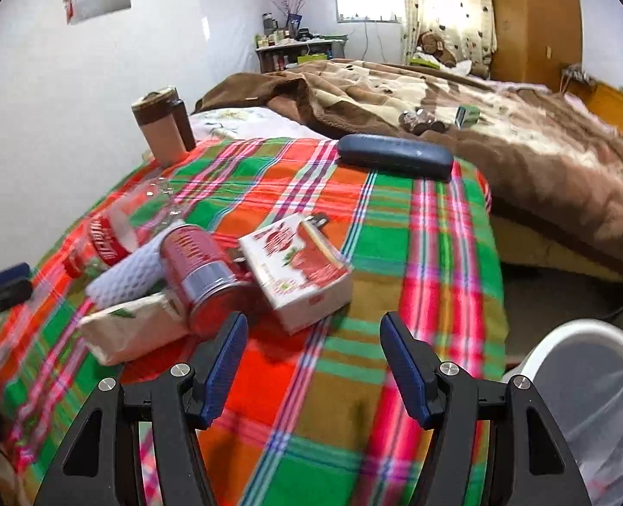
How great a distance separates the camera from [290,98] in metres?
0.738

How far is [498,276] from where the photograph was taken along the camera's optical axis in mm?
185

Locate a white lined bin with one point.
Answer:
(594,397)

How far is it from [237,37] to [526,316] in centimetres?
248.3

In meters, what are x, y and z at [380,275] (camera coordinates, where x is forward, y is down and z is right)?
(0.192, 0.016, 0.051)

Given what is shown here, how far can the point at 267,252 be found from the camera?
0.570 ft

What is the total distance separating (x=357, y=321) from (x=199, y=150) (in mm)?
418

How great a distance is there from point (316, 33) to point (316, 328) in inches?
109.33

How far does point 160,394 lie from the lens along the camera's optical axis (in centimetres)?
6.1

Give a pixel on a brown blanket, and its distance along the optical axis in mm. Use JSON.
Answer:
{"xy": [490, 129], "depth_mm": 572}

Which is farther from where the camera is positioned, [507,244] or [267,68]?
[267,68]

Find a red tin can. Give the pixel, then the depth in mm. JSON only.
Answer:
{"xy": [206, 272], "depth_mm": 149}

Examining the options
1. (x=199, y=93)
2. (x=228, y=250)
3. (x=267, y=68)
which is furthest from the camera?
(x=267, y=68)

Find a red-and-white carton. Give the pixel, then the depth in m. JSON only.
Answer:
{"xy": [300, 267], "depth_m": 0.163}

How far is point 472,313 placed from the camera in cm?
15.8

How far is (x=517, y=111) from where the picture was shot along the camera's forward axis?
2.479 feet

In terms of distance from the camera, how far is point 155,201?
8.74 inches

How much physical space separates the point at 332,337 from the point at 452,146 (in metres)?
0.498

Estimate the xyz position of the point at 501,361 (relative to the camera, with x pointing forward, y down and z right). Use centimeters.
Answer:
(13.4, 7.3, 12.8)

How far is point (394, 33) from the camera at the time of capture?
5.686 ft

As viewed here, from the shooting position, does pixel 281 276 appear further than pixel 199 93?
No
